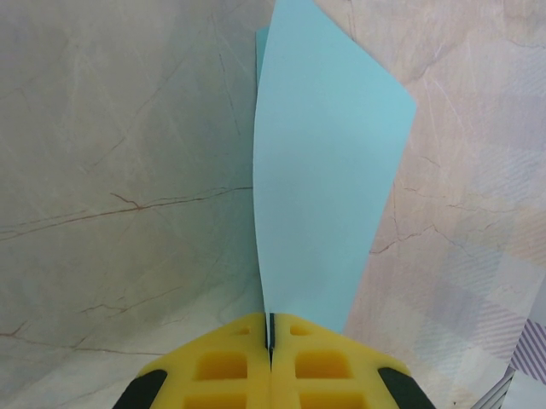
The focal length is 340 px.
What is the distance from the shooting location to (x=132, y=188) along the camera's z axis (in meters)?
0.083

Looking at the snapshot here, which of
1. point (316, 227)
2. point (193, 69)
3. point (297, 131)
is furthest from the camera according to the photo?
point (316, 227)

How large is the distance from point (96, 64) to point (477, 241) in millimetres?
272

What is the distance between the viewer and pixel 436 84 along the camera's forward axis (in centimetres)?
15.4

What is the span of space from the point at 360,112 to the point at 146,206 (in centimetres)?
8.5

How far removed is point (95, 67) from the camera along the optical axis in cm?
7.1

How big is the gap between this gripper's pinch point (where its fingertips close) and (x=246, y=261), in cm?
2.8

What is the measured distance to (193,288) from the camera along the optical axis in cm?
10.3

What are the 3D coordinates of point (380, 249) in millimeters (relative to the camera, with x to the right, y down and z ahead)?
(55, 22, 165)

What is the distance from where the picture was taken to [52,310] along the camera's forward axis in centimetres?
8.0

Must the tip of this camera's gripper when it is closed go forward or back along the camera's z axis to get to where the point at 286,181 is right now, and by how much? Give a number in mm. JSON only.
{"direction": "forward", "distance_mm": 21}

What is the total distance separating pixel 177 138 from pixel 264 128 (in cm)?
2.8

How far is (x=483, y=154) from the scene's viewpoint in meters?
0.210

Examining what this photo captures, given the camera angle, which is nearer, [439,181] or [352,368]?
[352,368]

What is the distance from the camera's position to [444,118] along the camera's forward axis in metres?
0.167

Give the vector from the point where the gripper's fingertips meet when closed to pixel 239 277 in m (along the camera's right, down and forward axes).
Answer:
(-0.011, -0.011, 0.021)

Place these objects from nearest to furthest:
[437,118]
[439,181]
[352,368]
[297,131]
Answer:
[352,368], [297,131], [437,118], [439,181]

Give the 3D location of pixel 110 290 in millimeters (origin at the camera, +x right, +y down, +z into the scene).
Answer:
(-41, 22, 87)

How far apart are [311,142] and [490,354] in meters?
0.431

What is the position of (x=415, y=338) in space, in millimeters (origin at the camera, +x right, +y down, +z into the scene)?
(103, 93, 233)

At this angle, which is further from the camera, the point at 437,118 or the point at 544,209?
the point at 544,209

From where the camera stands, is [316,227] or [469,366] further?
[469,366]

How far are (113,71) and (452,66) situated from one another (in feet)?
0.500

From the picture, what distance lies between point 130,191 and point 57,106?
24mm

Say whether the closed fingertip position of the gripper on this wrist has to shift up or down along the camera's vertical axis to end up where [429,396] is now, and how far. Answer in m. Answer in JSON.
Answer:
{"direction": "down", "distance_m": 0.135}

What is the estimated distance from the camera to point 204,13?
81 mm

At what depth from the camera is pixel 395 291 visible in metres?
0.190
